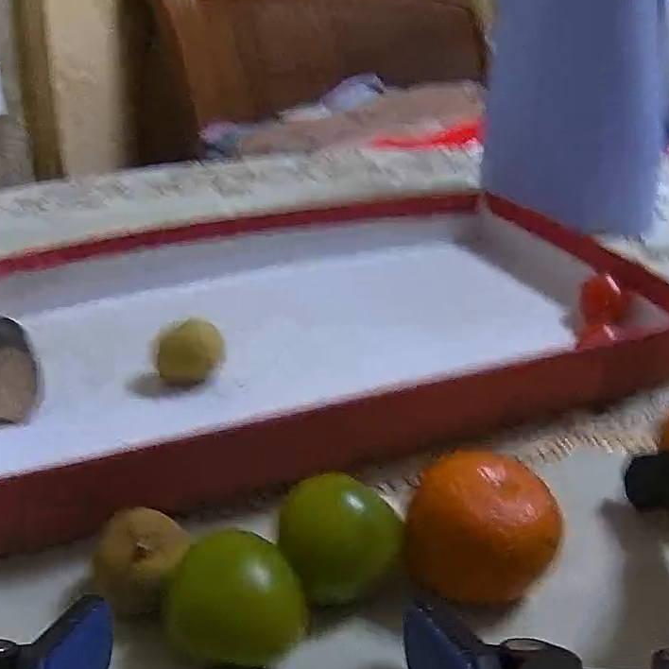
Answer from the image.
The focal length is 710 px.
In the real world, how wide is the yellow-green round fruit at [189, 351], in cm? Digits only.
2.8
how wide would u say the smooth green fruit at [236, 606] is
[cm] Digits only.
3.3
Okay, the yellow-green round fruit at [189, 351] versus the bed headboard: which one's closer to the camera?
yellow-green round fruit
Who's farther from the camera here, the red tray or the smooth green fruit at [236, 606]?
red tray
